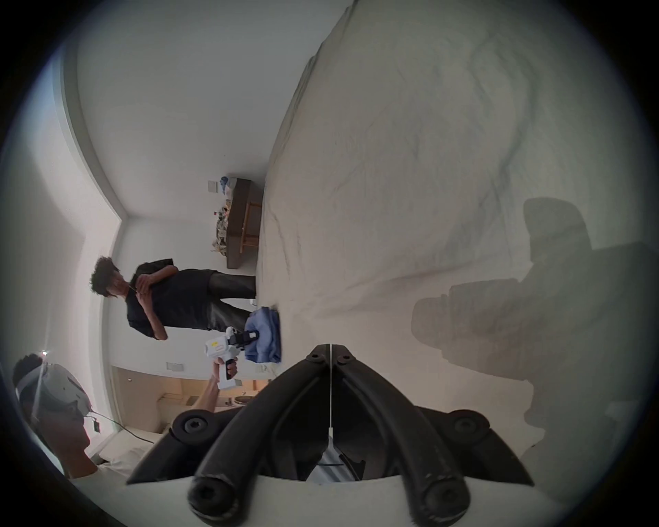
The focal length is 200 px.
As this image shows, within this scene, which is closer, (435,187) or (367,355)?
(435,187)

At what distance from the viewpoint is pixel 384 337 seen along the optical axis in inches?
7.56

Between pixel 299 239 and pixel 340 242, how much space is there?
200 millimetres

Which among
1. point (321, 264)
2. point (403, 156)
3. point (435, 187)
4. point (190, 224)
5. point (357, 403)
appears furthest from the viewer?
point (190, 224)

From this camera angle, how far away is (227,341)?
2.023 ft

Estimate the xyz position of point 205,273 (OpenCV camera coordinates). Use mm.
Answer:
(-767, 63, 1044)

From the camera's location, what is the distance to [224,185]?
1.52 metres

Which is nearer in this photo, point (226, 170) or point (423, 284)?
point (423, 284)

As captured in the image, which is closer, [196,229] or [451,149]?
[451,149]

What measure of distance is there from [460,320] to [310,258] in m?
0.31

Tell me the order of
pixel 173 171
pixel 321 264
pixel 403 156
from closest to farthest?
pixel 403 156
pixel 321 264
pixel 173 171

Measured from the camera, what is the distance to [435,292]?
145mm

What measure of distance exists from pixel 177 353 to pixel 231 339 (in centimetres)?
210.7

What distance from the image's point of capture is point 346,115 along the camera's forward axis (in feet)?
1.00

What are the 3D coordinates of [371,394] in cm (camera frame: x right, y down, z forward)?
(1.6, 4.9, 6.1)

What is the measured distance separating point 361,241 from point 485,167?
6.50 inches

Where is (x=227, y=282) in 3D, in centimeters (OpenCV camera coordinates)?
(-61.0, 11.0, 106.0)

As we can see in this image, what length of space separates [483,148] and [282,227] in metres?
0.61

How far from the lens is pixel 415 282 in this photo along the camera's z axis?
0.17m

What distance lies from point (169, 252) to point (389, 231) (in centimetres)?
263.4

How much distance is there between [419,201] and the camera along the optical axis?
16.4 cm

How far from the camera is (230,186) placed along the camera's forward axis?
5.044 ft

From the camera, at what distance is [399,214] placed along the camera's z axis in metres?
0.19
